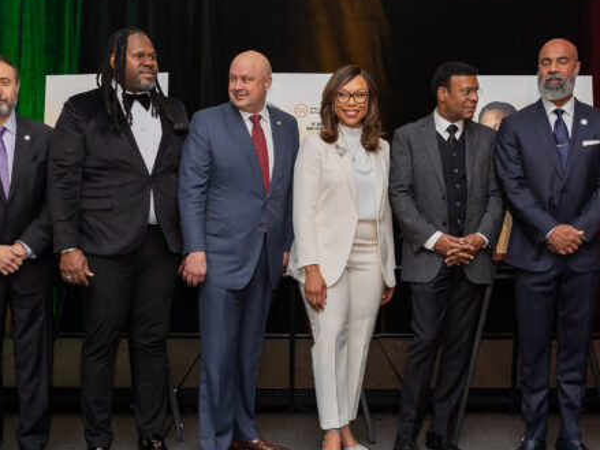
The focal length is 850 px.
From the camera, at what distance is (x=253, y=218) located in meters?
3.29

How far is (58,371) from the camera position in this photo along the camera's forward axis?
4.78 meters

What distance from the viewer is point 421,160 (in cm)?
347

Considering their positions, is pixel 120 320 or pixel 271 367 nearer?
pixel 120 320

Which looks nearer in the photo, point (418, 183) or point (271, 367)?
point (418, 183)

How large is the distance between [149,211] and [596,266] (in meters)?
1.81

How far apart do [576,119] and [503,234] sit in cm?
146

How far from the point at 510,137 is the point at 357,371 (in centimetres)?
115

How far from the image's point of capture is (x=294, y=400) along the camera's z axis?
4.38 meters

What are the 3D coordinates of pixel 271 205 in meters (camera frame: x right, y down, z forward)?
(-0.11, -0.07, 3.33)

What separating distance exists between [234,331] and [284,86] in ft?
7.33

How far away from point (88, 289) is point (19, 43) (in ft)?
9.30

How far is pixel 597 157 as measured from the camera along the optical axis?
137 inches

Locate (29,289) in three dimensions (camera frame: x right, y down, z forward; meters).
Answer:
(-1.05, 0.25, 3.27)

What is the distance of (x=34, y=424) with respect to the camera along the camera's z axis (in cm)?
335

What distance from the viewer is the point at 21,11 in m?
5.51

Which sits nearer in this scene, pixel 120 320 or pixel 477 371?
pixel 120 320

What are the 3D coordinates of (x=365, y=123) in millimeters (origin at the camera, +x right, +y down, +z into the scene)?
(261, -402, 3391)

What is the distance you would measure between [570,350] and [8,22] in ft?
13.3

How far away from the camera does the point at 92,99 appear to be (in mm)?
3269

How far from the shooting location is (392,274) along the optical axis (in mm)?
3483
